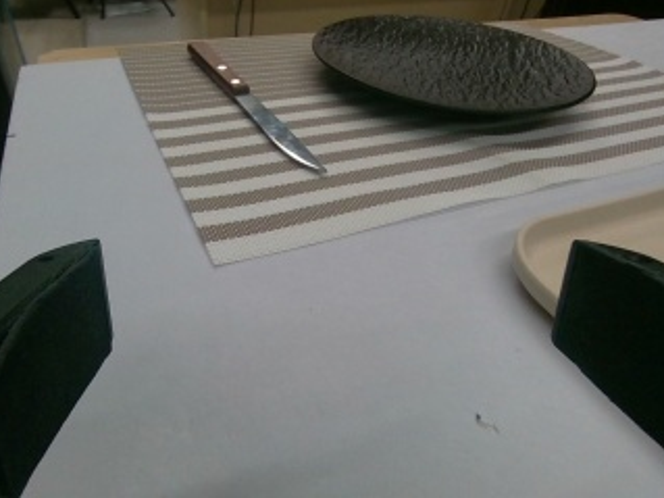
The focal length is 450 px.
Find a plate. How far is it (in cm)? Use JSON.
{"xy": [463, 65], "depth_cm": 36.9}
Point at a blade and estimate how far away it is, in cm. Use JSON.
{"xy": [275, 128], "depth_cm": 27.9}
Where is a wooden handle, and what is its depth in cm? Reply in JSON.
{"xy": [205, 55], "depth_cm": 35.4}
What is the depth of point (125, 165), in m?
0.246
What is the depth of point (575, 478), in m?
0.130
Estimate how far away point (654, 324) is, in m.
0.073
